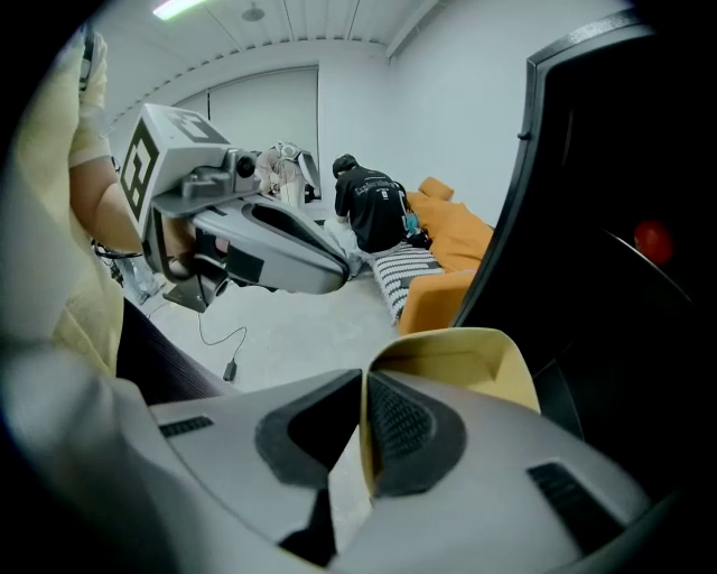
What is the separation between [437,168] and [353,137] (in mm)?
1468

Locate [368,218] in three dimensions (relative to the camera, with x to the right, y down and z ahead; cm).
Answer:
(3.2, -39.7, 95.9)

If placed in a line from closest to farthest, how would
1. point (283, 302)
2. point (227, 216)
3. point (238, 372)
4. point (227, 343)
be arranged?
1. point (227, 216)
2. point (238, 372)
3. point (227, 343)
4. point (283, 302)

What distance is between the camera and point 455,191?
110.6cm

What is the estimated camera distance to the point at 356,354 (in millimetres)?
893

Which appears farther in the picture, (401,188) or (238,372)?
(401,188)

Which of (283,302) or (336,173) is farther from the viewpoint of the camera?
(283,302)

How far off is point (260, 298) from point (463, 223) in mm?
1543

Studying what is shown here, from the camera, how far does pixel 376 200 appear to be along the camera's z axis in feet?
3.011

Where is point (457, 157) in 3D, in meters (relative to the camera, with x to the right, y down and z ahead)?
(0.707, -0.952, 0.983)

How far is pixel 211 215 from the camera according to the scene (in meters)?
0.077

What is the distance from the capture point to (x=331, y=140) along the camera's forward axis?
1.974 m

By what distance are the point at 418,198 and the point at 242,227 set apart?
1513 millimetres

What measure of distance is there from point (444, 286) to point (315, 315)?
85.0 centimetres

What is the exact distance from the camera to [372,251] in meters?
1.029

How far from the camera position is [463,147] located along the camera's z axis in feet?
2.959

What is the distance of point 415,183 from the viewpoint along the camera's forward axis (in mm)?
1580
